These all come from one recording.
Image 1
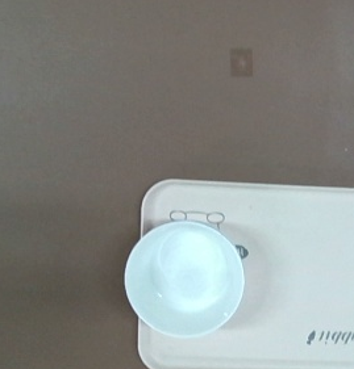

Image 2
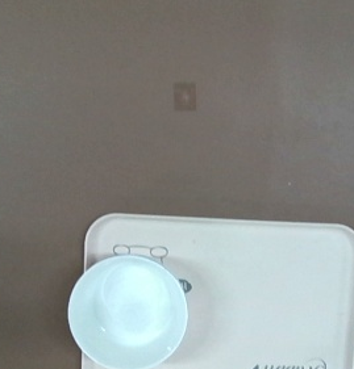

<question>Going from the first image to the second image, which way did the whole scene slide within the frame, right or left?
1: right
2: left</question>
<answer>2: left</answer>
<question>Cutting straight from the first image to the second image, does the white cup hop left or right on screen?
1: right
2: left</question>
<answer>2: left</answer>
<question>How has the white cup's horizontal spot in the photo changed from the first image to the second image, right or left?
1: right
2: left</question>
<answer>2: left</answer>
